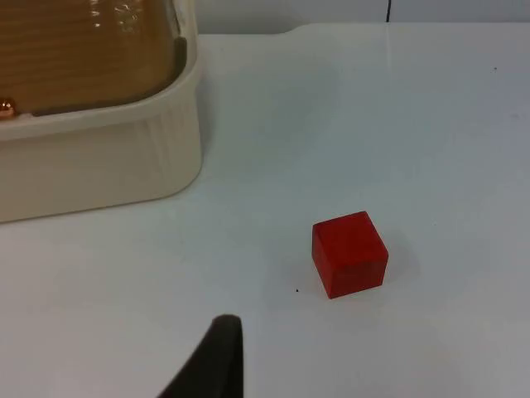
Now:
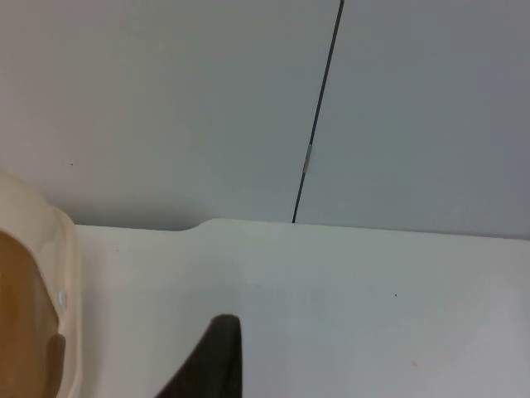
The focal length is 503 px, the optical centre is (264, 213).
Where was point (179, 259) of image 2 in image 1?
[277, 53]
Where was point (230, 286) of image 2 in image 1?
[326, 69]
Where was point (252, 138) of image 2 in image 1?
out of view
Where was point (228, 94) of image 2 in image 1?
out of view
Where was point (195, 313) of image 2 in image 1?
[294, 87]
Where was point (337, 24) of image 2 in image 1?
out of view
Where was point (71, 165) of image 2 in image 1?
out of view
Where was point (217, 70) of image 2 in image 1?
out of view
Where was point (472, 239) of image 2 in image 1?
out of view
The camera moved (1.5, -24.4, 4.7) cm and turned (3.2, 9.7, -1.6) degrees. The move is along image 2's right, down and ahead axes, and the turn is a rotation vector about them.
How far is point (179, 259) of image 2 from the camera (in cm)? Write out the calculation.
Match in image 1: (277, 53)
Lens distortion: small
Corrected for the turn = (277, 53) rotated by (-3.2, -9.7, 1.6) degrees = (196, 81)
Disparity in y = 81 − 259 = -178 px
Pixels from centre = 81 − 213 = -132 px
Depth = (focal length × move down − pixels from centre × move ahead) ÷ disparity = (503 × (-24.4) − (-132) × 4.7) ÷ (-178) = (-12273.2 − (-620.4)) ÷ (-178) = -11652.8 ÷ (-178) = 65.5 cm
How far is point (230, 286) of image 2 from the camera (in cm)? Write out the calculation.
Match in image 1: (326, 69)
Lens distortion: small
Corrected for the turn = (326, 69) rotated by (-3.2, -9.7, 1.6) degrees = (244, 100)
Disparity in y = 100 − 286 = -186 px
Pixels from centre = 100 − 213 = -113 px
Depth = (focal length × move down − pixels from centre × move ahead) ÷ disparity = (503 × (-24.4) − (-113) × 4.7) ÷ (-186) = (-12273.2 − (-531.1)) ÷ (-186) = -11742.1 ÷ (-186) = 63.1 cm
